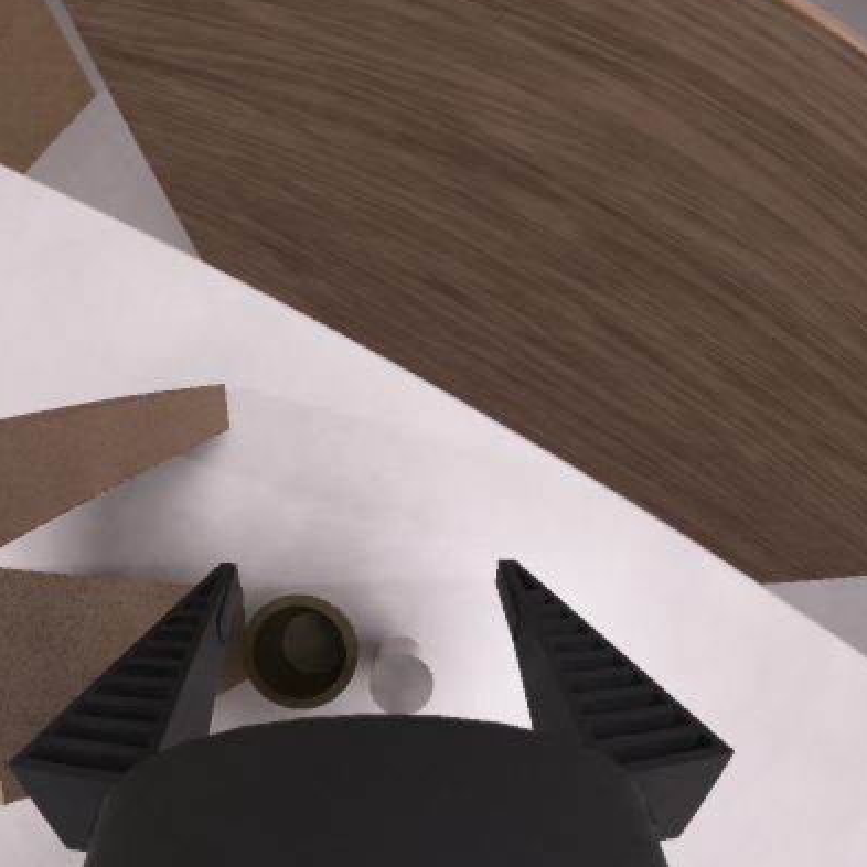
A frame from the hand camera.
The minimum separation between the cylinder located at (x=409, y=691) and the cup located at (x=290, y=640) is 7 mm.
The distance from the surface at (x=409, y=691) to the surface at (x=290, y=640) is 93 mm.
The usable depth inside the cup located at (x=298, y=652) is 43 mm.
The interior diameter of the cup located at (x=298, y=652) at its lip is 36 mm.
